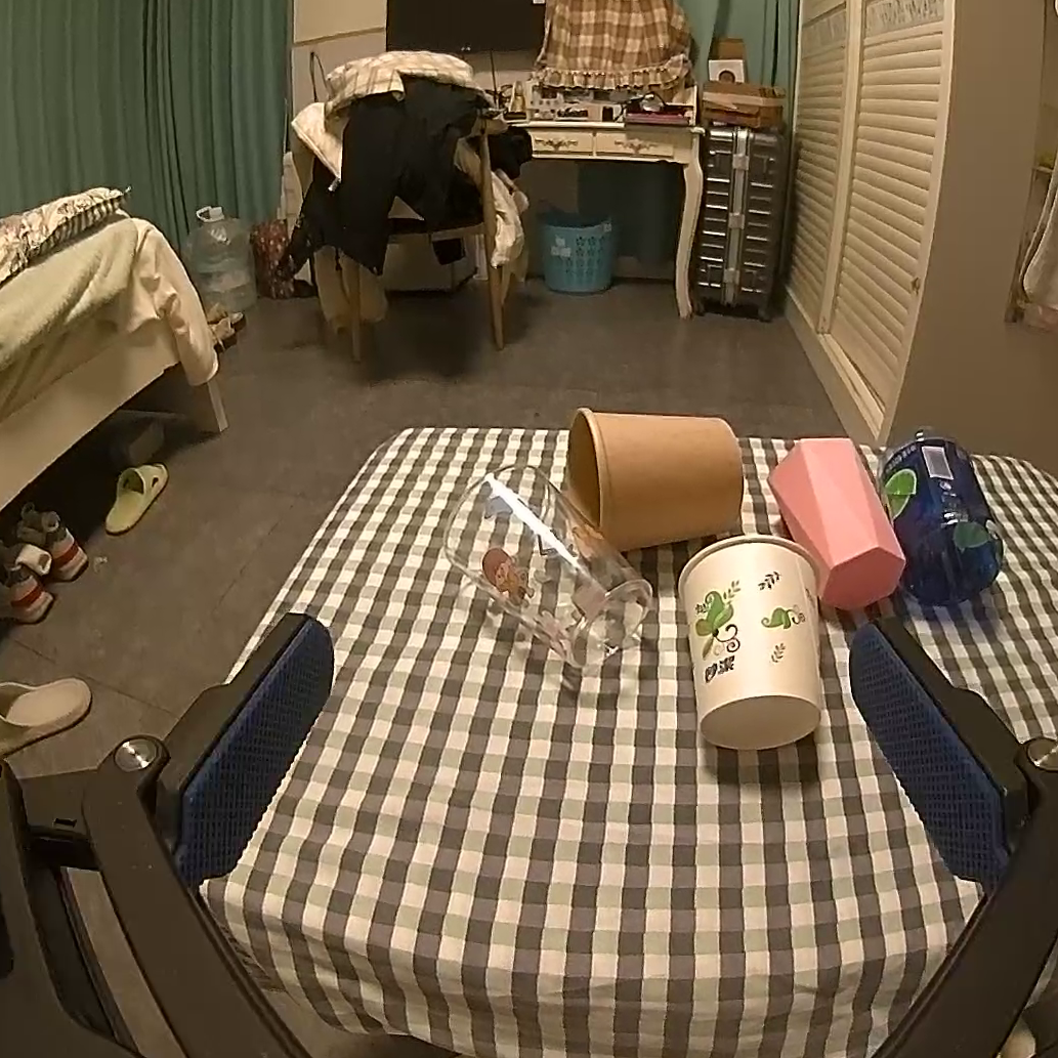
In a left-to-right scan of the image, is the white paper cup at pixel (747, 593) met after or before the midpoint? after
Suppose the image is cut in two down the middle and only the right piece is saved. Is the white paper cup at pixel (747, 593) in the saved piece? yes
